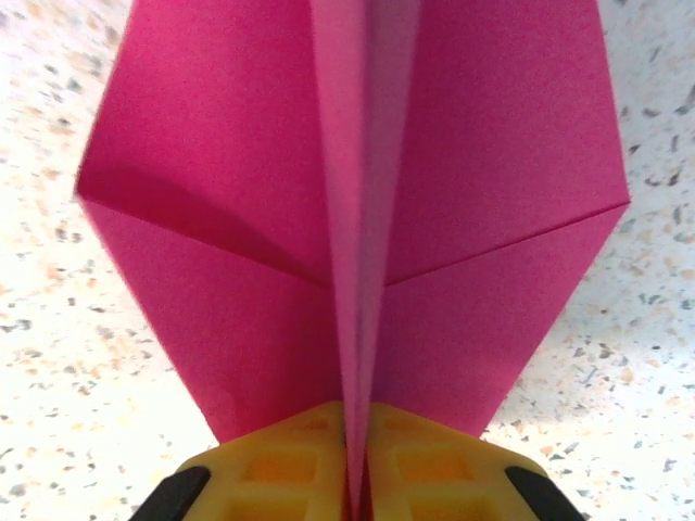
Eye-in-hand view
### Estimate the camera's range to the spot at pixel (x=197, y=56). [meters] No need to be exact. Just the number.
0.07

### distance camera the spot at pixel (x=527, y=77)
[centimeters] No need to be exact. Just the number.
7

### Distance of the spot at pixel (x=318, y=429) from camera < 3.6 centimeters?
no

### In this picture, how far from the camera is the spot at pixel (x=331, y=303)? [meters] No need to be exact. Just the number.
0.08

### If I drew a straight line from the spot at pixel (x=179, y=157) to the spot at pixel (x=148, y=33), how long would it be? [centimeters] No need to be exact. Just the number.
2

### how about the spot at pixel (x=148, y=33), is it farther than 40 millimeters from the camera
yes

